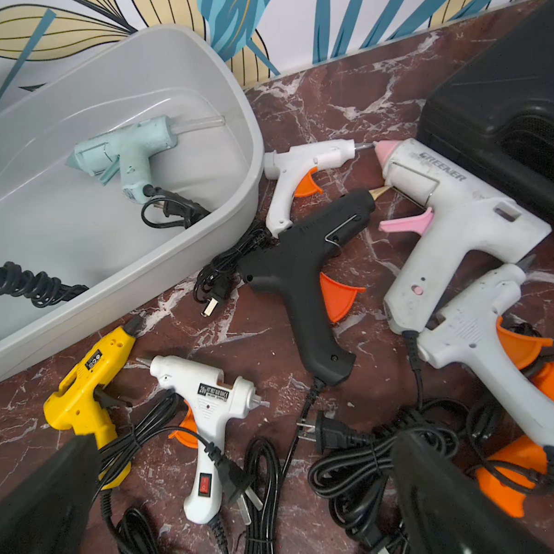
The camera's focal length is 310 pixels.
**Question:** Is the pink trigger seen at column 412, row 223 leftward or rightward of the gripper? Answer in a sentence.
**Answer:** For the pink trigger seen at column 412, row 223, it's right.

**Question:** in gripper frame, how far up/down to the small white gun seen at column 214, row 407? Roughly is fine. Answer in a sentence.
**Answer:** Move the gripper 14 cm down.

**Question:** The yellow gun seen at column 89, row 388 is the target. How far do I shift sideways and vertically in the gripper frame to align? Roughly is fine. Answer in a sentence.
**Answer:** The gripper should go 16 cm left and 15 cm down.

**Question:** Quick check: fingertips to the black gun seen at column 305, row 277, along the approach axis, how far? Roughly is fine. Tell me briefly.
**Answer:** The black gun seen at column 305, row 277: 19 cm.

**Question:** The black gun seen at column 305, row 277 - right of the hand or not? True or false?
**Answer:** true

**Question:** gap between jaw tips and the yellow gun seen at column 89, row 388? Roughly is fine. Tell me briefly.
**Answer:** About 27 cm straight-line.

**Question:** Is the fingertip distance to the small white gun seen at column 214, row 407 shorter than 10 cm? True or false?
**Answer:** false

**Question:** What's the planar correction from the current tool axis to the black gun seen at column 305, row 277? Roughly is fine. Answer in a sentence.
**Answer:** The in-plane displacement from the gripper axis to the black gun seen at column 305, row 277 amounts to 6 cm right and 4 cm down.

